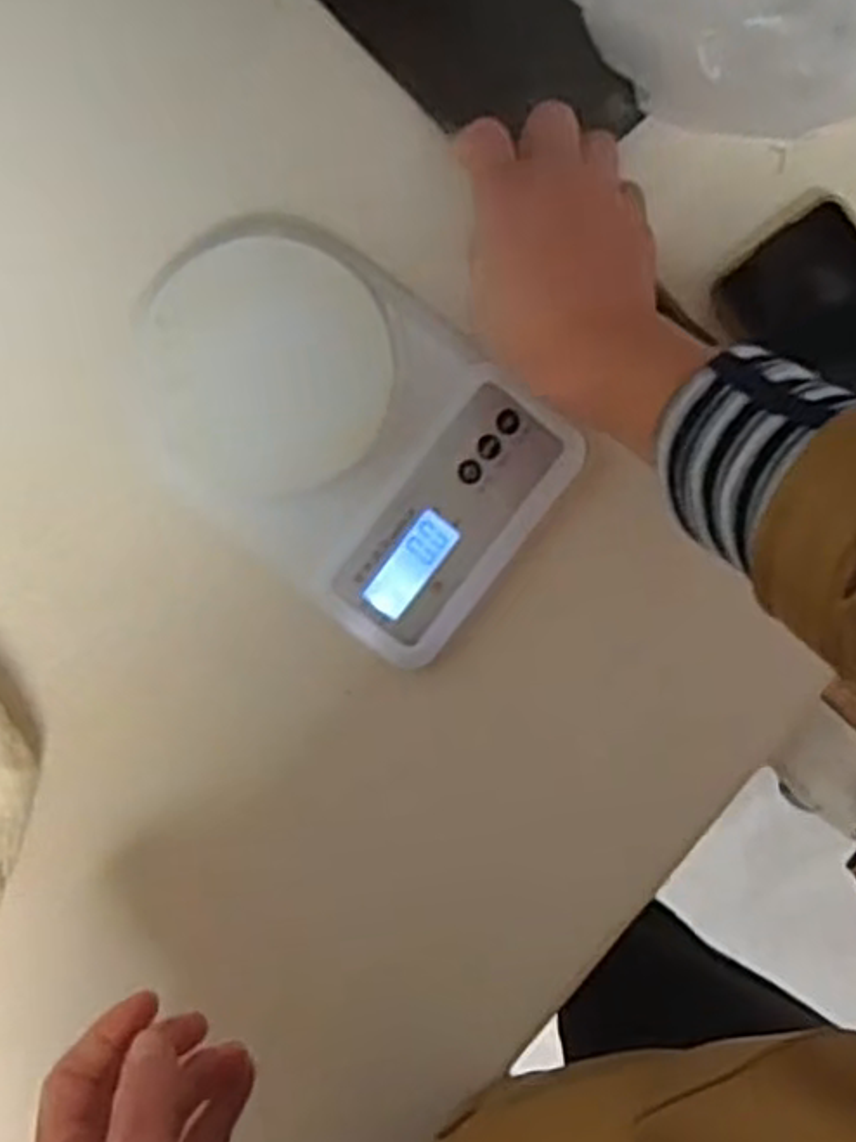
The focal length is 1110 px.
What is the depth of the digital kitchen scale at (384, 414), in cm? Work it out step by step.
Opposite edges: (159, 272), (509, 568)
True span ≈ 21.5 cm
Apparent span = √((509 - 159)² + (568 - 272)²) = 458 px
Distance = focal length × true span / apparent span = 1110 × 21.5 / 458 = 52.1 cm
